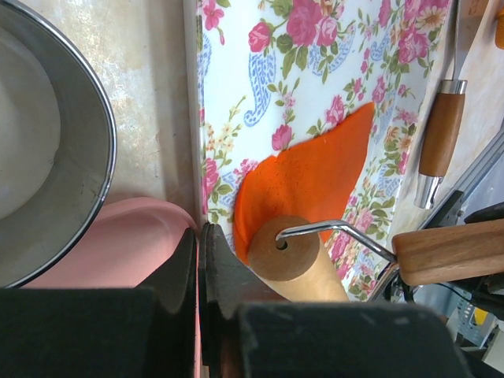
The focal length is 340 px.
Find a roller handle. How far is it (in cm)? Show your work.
Pixel: (458, 252)
Edges: (461, 225), (469, 277)
Apparent span = √((469 - 461)² + (277 - 225)²) = 53 px
True span ≈ 2.6 cm
Distance = focal length · true span / apparent span = 340 · 2.6 / 53 = 16.7 cm
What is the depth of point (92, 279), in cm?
13.5
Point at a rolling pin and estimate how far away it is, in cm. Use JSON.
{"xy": [294, 268], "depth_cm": 16.9}
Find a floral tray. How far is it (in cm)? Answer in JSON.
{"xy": [301, 58], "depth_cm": 17.1}
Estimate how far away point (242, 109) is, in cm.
15.8
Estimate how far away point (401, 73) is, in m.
0.246
